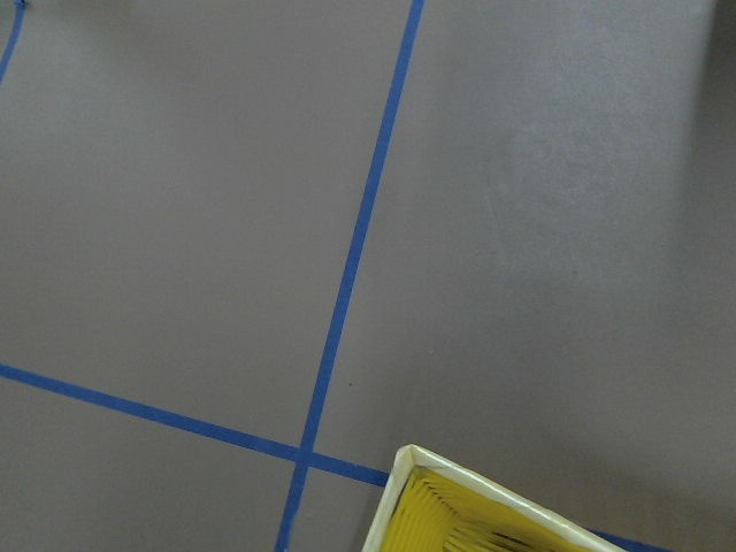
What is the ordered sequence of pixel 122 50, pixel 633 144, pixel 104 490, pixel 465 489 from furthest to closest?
pixel 122 50, pixel 104 490, pixel 633 144, pixel 465 489

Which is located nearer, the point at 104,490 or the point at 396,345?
the point at 396,345

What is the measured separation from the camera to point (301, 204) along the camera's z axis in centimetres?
42.0

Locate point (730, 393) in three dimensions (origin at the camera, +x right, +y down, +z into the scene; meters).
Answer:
(0.227, 0.075, 0.330)

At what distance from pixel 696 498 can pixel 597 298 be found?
134mm

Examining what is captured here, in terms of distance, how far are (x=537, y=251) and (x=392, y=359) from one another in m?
0.128

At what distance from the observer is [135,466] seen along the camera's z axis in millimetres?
405

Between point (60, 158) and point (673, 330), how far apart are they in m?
0.518

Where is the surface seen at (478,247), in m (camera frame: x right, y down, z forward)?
(0.080, -0.019, 0.383)

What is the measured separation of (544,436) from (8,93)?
1.858ft

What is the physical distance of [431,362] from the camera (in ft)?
1.225

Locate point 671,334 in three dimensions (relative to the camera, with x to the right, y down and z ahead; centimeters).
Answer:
(19.7, 3.9, 34.5)

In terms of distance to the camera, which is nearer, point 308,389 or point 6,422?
point 308,389

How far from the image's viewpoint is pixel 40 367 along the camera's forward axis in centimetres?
44.1

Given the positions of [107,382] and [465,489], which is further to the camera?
[107,382]

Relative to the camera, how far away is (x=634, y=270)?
0.357m

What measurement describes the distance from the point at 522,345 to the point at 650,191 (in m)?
0.138

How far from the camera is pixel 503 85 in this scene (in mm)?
404

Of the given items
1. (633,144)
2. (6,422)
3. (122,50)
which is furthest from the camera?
(122,50)

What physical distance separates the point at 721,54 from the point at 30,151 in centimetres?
57.7

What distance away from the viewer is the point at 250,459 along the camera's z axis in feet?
1.270

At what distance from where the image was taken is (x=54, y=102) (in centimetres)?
49.6

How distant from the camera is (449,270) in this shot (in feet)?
1.260
